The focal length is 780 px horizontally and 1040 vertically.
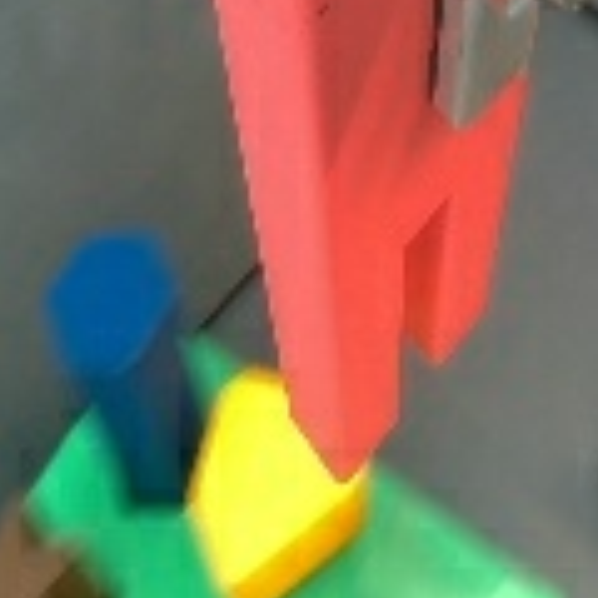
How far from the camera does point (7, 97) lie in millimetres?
411

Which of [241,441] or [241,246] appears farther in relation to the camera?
[241,246]

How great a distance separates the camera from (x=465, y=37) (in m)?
0.141

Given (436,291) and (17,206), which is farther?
(17,206)

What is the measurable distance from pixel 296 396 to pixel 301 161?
8.6 cm

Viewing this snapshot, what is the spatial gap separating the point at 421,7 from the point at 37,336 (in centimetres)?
33.4

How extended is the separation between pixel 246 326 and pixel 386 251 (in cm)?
30.2

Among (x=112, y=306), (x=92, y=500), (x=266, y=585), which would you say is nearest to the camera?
(x=112, y=306)

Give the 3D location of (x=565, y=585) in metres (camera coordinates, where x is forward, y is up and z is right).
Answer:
(0.398, -0.108, 0.135)

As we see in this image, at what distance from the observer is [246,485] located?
0.327 metres

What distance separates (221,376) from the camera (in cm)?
40.5

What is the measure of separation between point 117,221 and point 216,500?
16.4cm

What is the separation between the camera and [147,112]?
44.5cm

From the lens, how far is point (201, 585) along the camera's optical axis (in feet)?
1.197

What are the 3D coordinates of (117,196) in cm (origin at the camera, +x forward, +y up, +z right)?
(44.1, 4.3, -10.0)

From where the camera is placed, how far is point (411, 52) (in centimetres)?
14.6

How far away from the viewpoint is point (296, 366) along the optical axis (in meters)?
0.209

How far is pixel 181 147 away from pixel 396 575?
23.3 centimetres

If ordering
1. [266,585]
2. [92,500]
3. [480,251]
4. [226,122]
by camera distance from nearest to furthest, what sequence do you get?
[480,251] < [266,585] < [92,500] < [226,122]

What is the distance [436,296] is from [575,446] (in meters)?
0.246

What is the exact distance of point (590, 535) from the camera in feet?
1.333

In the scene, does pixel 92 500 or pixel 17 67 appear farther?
pixel 17 67

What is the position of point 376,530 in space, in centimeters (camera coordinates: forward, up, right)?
(36.5, -7.8, 3.6)
